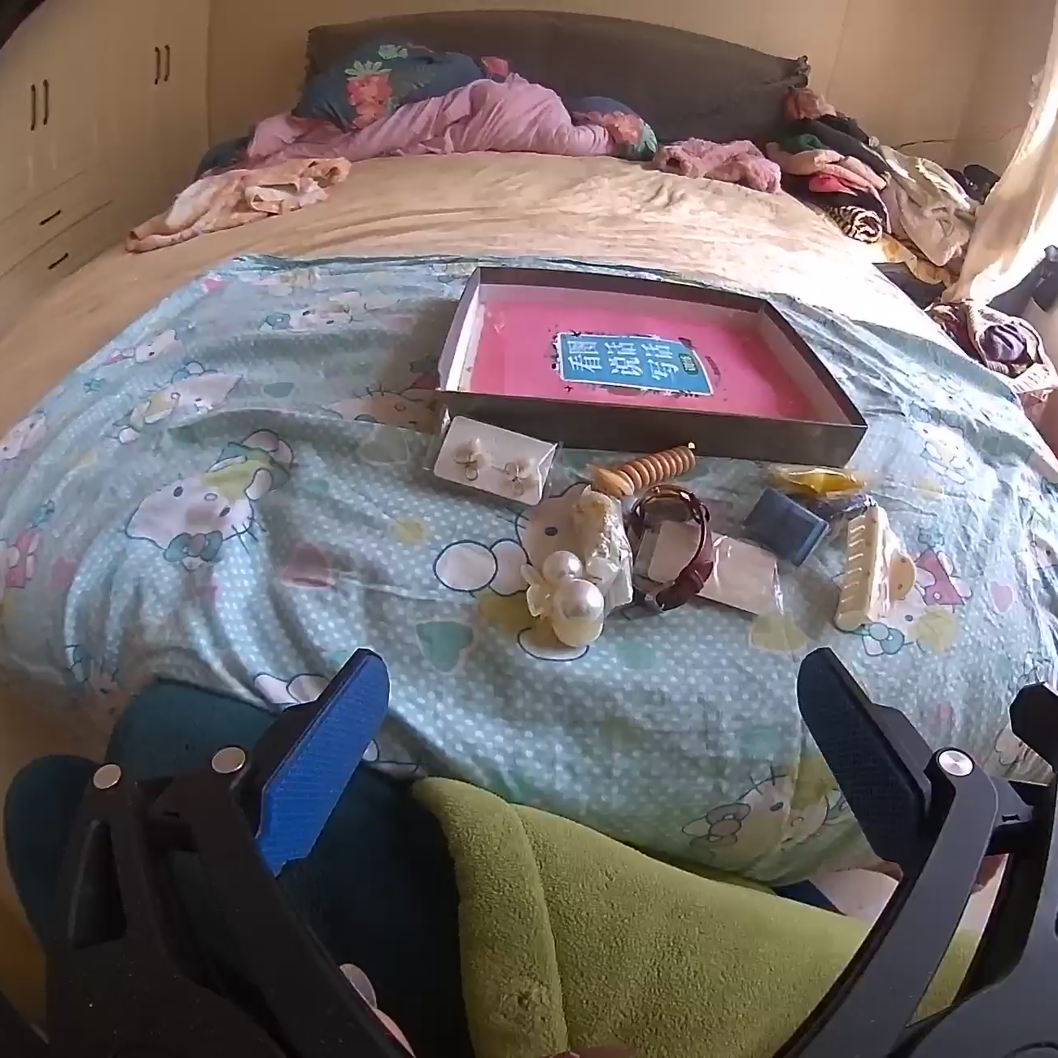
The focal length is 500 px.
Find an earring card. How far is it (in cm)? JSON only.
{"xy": [494, 464], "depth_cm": 28.4}
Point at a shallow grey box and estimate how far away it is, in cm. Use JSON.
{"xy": [657, 428], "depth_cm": 31.0}
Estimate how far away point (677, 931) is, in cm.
13.5
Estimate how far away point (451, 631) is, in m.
0.23
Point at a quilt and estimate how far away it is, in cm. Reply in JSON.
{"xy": [183, 505], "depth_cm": 24.3}
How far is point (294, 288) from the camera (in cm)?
44.8
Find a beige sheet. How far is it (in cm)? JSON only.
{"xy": [549, 205], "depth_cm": 75.4}
